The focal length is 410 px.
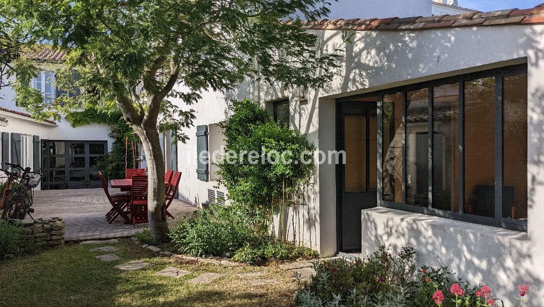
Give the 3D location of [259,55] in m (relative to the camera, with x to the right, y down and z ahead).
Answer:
(-0.16, -1.30, 5.46)

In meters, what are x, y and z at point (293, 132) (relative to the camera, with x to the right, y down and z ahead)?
(0.33, -0.32, 6.29)

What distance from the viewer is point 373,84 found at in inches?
194

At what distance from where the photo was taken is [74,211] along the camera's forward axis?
10.8 meters

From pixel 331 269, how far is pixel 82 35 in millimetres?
3668

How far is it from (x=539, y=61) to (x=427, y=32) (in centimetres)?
121

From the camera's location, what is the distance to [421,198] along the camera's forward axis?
4.68 metres

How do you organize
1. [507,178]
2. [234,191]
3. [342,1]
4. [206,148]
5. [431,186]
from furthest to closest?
[206,148] > [342,1] > [234,191] > [431,186] > [507,178]

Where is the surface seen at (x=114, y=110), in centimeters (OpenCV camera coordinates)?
(-304, -82, 783)

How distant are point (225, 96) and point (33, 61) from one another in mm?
3759

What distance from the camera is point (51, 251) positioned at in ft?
21.3

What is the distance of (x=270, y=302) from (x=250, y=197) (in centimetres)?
229

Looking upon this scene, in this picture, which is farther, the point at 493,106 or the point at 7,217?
the point at 7,217

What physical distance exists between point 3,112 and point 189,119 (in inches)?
327

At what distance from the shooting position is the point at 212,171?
33.8 feet

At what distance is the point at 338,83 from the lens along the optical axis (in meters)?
5.59

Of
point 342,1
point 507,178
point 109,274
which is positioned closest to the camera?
point 507,178

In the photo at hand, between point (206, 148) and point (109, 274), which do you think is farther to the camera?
point (206, 148)

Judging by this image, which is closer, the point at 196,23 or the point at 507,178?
the point at 507,178

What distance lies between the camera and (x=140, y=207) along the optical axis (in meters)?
8.94

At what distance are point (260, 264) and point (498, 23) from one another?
13.2 ft

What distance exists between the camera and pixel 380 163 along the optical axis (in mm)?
5216

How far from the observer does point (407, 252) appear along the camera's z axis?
4.28m
